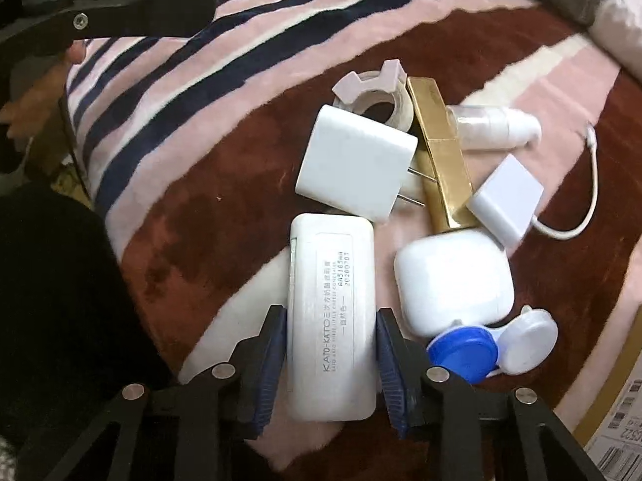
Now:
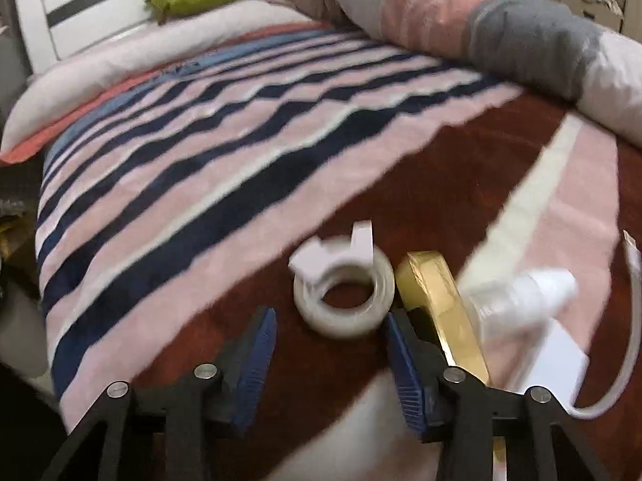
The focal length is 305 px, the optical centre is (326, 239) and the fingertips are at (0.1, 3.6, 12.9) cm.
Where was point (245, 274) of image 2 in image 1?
[293, 84]
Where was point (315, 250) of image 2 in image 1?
[353, 81]
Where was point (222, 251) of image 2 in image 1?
[272, 72]
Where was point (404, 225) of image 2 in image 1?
[415, 64]
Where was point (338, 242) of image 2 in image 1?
[370, 74]
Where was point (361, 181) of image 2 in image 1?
[386, 35]
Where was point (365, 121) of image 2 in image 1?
out of view
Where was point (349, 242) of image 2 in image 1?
[379, 74]
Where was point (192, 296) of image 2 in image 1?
[248, 100]
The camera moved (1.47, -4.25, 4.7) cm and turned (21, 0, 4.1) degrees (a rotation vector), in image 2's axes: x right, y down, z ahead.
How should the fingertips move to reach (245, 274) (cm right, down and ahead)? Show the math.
Match in image 1: (293, 84)
Lens distortion: too large to triangulate
Depth by eye ≈ 14.3 cm
Right of the camera = (x − centre x) × depth ÷ focal length = (245 − 326) × 14.3 ÷ 305 = -3.8 cm
Down from the camera = (y − centre y) × depth ÷ focal length = (274 − 239) × 14.3 ÷ 305 = 1.6 cm
Offset = (right, down, depth) − fingertips = (-3.8, 1.6, 14.3) − (0.1, 3.6, 12.9) = (-3.9, -2.0, 1.4) cm
Between the fingers? no
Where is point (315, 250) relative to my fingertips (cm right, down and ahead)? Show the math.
Match in image 1: (353, 81)
Lens distortion: too large to triangulate
Depth by eye ≈ 13.7 cm
Right of the camera = (x − centre x) × depth ÷ focal length = (315 − 326) × 13.7 ÷ 305 = -0.5 cm
Down from the camera = (y − centre y) × depth ÷ focal length = (250 − 239) × 13.7 ÷ 305 = 0.5 cm
Offset = (right, down, depth) − fingertips = (-0.5, 0.5, 13.7) − (0.1, 3.6, 12.9) = (-0.6, -3.1, 0.8) cm
Between the fingers? no
